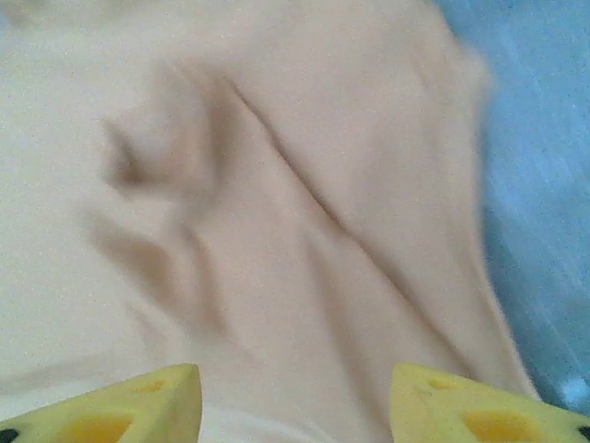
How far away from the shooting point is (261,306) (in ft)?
0.681

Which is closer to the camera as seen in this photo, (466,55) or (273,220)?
(466,55)

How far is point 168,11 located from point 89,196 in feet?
0.348

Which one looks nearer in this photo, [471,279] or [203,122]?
[471,279]

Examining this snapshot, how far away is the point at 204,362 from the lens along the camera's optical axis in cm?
22.4

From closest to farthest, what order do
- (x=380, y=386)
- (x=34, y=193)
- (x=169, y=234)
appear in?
1. (x=380, y=386)
2. (x=169, y=234)
3. (x=34, y=193)

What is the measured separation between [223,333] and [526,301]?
14.0cm

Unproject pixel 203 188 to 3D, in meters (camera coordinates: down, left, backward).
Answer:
(-0.016, 0.045, -0.209)

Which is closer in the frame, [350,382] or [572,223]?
[572,223]

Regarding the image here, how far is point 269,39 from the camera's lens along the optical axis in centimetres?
18.8

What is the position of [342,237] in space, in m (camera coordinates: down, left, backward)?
(0.007, -0.021, -0.189)

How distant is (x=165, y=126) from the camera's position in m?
0.212

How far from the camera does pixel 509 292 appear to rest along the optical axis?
0.170m

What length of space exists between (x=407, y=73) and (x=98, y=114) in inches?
6.23

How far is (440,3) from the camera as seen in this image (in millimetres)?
164

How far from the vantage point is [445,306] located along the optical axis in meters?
0.179

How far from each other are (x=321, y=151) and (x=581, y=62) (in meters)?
0.101

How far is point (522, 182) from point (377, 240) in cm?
6.1

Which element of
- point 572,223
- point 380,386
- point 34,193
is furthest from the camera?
point 34,193

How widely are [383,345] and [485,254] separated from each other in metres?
0.059

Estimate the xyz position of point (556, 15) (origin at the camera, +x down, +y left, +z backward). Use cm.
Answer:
(-7.4, -9.4, -15.2)

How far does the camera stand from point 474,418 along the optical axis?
0.068 meters

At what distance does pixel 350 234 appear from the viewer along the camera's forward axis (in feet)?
0.617
